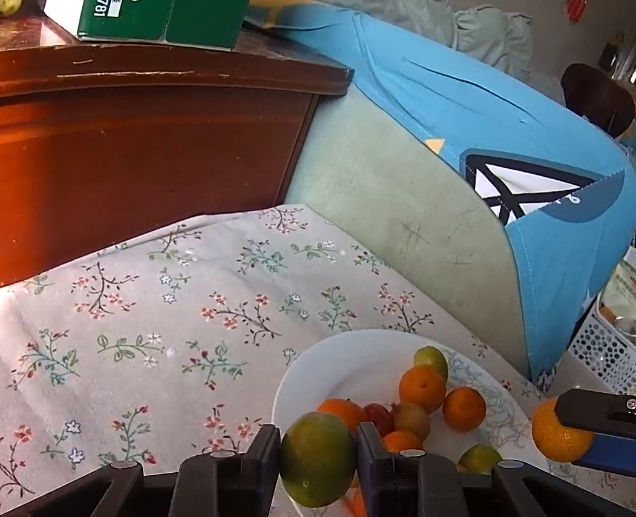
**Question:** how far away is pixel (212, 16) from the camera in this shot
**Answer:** Somewhere near 269 millimetres.

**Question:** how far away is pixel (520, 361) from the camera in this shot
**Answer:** Somewhere near 373 millimetres.

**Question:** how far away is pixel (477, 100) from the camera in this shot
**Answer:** Somewhere near 354 millimetres.

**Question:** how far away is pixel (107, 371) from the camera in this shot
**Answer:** Somewhere near 252 millimetres.

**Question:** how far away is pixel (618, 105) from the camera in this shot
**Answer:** Somewhere near 1579 millimetres.

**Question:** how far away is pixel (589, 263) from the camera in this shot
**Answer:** Somewhere near 318 millimetres.

